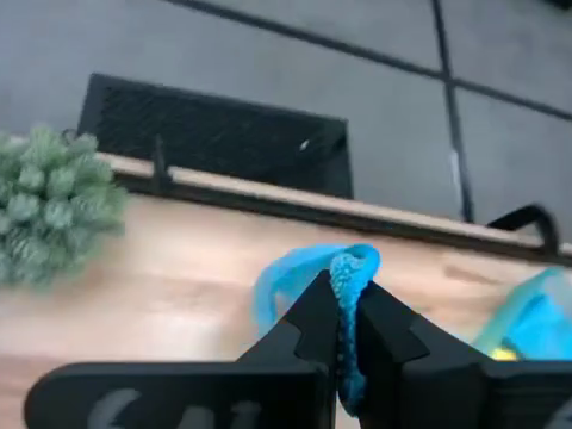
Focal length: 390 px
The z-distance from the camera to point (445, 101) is 1993 millimetres.
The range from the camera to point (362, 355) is 79 millimetres.
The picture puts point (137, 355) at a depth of 405 millimetres.
